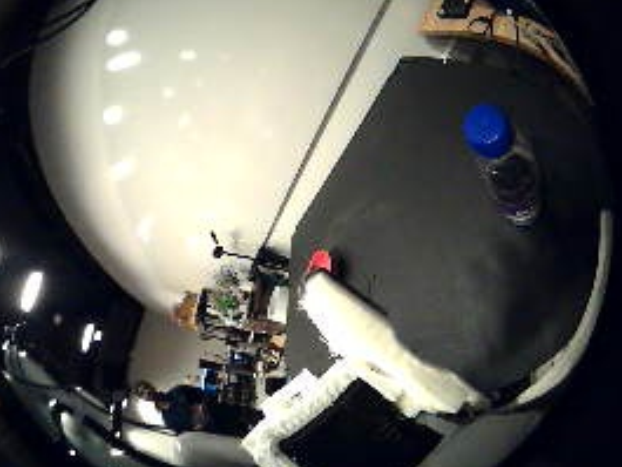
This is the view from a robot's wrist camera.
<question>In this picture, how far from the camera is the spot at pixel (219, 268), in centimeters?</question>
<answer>175.2 centimeters</answer>
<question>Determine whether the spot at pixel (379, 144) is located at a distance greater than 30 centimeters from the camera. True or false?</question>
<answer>True</answer>
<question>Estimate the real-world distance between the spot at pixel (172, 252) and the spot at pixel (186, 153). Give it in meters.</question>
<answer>1.274 meters</answer>
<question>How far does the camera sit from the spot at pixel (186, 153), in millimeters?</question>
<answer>807 millimeters</answer>
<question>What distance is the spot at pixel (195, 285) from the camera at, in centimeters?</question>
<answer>215.0 centimeters</answer>
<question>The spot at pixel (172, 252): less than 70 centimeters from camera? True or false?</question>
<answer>False</answer>
